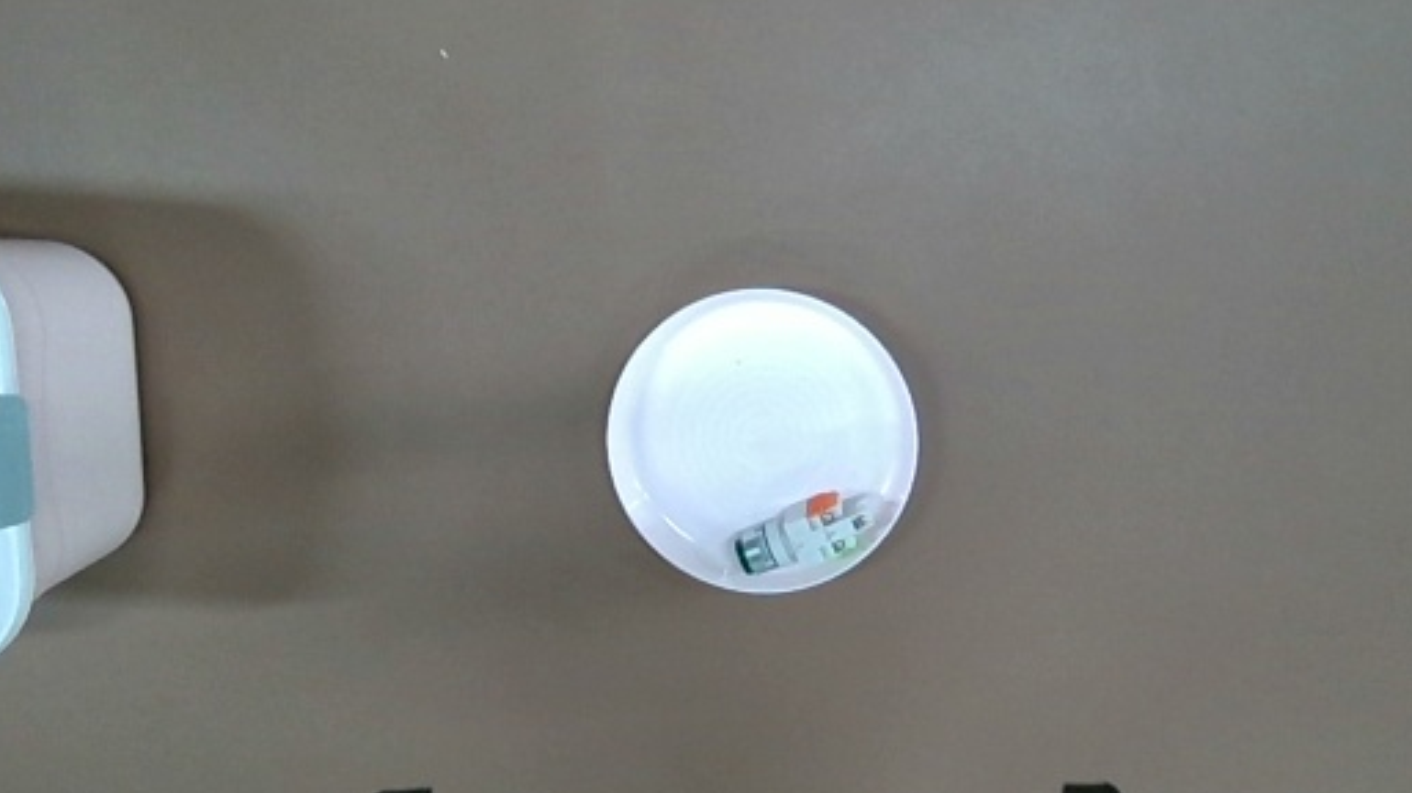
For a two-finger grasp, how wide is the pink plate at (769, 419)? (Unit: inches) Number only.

7.3

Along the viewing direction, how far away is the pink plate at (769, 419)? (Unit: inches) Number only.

25.3

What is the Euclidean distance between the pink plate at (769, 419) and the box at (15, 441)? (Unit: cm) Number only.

38.4

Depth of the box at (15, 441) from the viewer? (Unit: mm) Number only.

512

